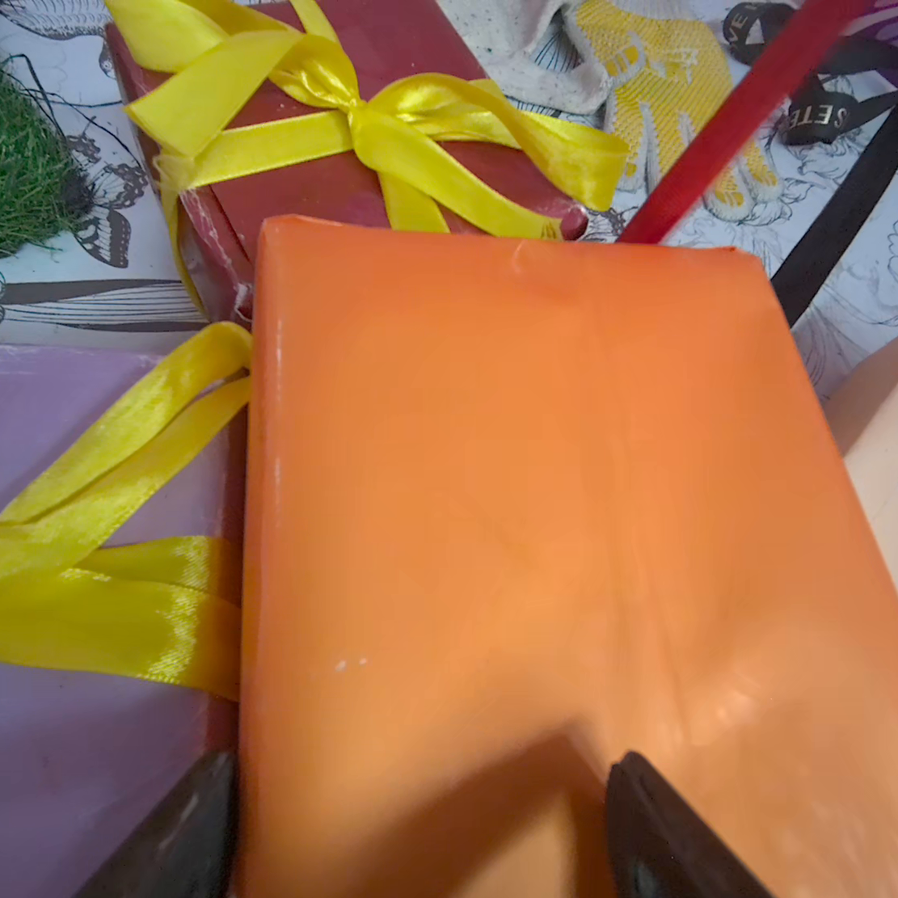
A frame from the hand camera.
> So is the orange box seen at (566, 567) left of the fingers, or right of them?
right
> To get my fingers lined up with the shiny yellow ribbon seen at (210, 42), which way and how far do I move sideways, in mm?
64 mm to the left
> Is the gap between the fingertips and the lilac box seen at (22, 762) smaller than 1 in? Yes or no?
no
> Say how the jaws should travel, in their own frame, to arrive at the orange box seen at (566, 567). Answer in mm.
27 mm to the right; 26 mm up; 23 mm forward
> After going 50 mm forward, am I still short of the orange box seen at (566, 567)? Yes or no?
no
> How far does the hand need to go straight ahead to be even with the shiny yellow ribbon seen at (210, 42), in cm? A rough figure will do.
14 cm
